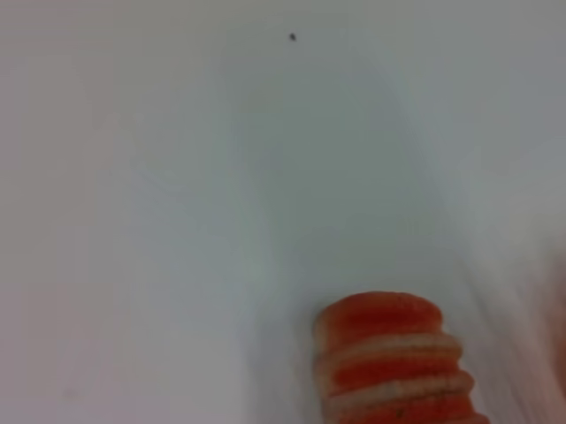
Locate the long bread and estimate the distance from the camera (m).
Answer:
(393,362), 0.187 m

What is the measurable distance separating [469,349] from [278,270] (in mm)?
93

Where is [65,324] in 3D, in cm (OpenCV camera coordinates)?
(-7.6, 4.0, 19.7)

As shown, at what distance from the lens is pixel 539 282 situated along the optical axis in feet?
0.906

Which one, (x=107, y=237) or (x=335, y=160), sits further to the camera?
(x=335, y=160)

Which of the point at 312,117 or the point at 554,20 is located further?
the point at 554,20

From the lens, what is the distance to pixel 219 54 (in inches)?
11.36

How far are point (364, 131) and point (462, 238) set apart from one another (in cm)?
7.6

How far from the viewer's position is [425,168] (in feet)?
0.960

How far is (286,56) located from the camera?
303 millimetres

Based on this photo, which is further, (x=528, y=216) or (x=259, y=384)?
(x=528, y=216)

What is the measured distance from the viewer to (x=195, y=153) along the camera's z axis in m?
0.252

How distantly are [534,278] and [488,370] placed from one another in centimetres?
6.3

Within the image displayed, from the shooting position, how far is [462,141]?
1.026 feet

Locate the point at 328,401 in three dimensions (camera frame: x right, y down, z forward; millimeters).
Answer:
(18, 65, 189)

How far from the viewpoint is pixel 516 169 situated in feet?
1.033

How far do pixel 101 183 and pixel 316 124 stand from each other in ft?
0.377

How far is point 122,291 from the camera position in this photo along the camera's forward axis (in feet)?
0.685
